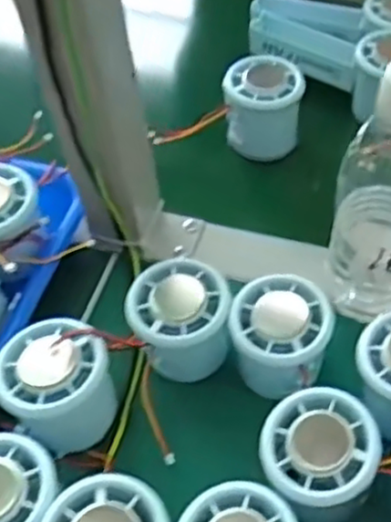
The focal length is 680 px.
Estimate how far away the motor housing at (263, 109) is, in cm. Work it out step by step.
Edge pixels: (263, 54), (263, 162)
Real size ~ 8.2 cm
Apparent size = 162 - 54 = 108 px
Distance = focal length * real size / apparent size = 680 * 8.2 / 108 = 51.6 cm
